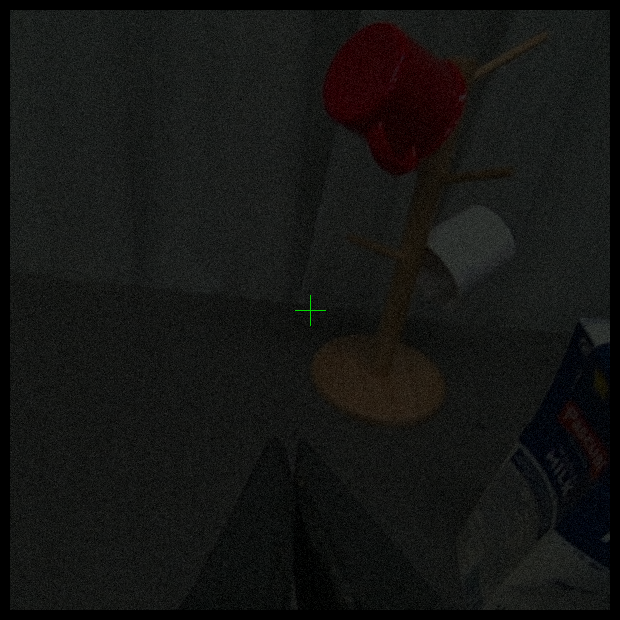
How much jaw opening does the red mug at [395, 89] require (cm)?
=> 9.4
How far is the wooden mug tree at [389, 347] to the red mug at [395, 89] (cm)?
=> 24.8
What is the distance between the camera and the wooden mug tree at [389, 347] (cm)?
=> 53.5
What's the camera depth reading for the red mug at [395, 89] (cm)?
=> 34.9
